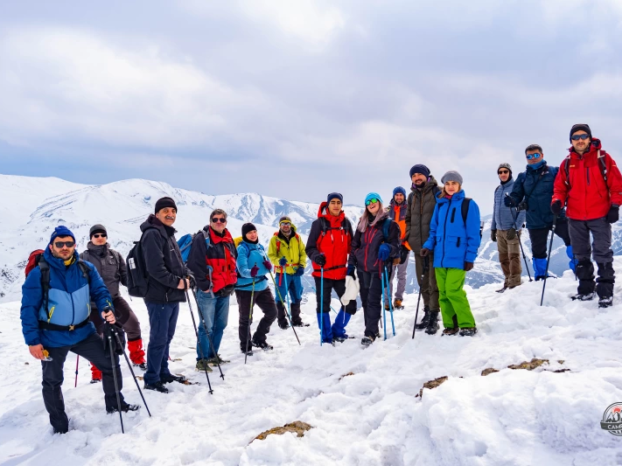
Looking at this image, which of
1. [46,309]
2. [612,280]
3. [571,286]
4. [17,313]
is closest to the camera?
[46,309]

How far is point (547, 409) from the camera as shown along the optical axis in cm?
322

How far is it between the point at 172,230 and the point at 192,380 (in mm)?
2773

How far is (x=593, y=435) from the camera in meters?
2.97

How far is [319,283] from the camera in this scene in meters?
8.37

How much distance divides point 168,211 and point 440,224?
472 cm

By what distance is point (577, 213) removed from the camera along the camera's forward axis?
6330mm

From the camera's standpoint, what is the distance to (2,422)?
5940mm

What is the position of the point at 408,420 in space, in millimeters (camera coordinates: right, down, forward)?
(1024, 1963, 3936)

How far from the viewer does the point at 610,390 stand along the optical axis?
325cm

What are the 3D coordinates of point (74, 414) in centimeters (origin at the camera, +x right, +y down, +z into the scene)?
(-342, 264, 556)

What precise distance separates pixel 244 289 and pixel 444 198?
447 cm

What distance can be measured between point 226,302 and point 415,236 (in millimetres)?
4047

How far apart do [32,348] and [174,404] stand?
2.08m

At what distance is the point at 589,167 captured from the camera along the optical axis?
20.2 feet

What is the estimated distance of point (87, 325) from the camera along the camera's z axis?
549 centimetres

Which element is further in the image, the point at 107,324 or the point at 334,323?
the point at 334,323

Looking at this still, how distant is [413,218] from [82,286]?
5.85m

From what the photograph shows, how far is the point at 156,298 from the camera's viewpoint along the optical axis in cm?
620

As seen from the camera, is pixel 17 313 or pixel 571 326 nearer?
pixel 571 326

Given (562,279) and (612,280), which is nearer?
(612,280)

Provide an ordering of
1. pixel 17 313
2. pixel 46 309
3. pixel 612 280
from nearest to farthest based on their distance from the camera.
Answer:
pixel 46 309
pixel 612 280
pixel 17 313

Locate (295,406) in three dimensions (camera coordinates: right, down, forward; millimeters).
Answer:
(-214, 2405, 5238)
